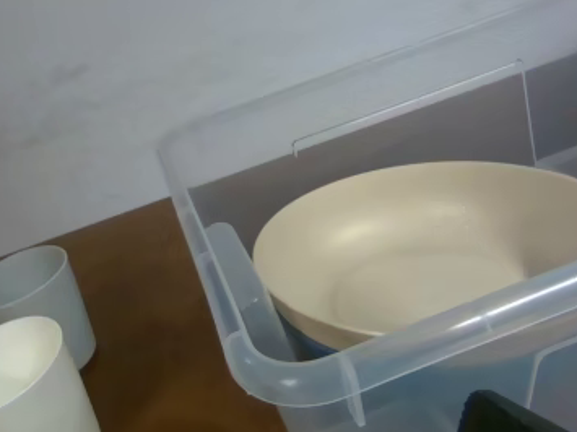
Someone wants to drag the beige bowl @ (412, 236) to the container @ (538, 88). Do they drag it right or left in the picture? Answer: right
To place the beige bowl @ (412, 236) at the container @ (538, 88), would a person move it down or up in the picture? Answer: up
